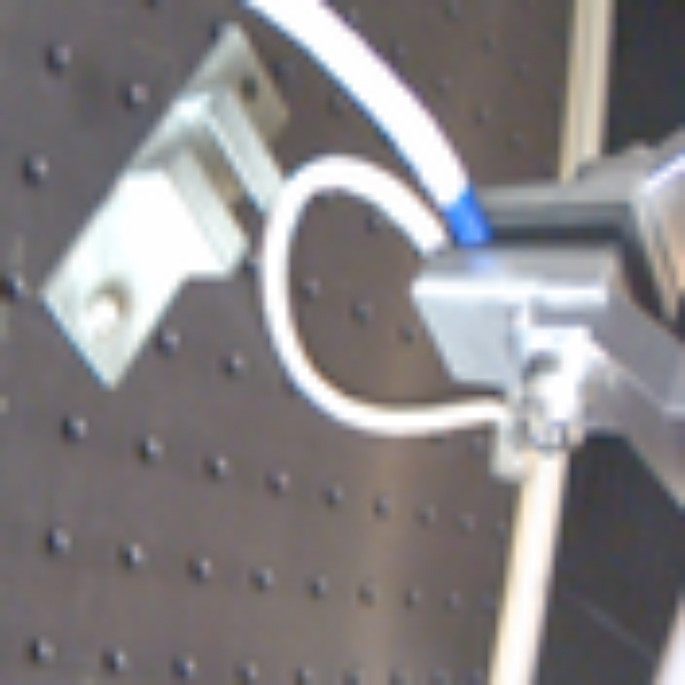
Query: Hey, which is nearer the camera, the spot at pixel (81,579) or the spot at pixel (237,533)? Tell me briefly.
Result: Closer: the spot at pixel (81,579)
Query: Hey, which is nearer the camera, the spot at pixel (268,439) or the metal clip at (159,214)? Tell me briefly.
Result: Closer: the metal clip at (159,214)
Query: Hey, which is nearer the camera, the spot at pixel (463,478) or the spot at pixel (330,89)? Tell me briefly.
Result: Closer: the spot at pixel (330,89)
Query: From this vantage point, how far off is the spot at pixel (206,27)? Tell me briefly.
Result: It's about 24.2 cm away.
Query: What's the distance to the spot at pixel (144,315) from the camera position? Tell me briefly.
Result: Its depth is about 23.0 cm.
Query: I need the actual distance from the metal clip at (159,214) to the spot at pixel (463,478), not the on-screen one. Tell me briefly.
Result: About 16.4 cm, straight-line.
